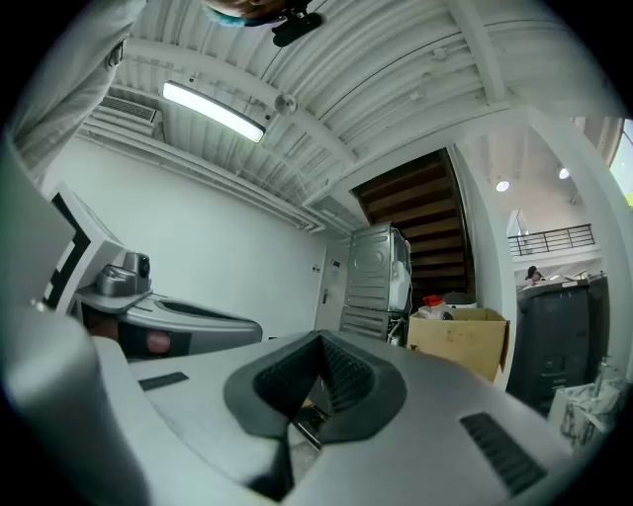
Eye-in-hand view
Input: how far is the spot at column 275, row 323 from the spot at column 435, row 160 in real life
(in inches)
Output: Approx. 128 inches
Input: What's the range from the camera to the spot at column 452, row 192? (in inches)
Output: Approx. 53 inches
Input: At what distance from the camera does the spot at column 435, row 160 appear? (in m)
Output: Approx. 1.24 metres
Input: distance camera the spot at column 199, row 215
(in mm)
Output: Approx. 1847 millimetres
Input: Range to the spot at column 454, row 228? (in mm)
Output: Approx. 1486 millimetres
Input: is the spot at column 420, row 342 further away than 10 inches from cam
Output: Yes
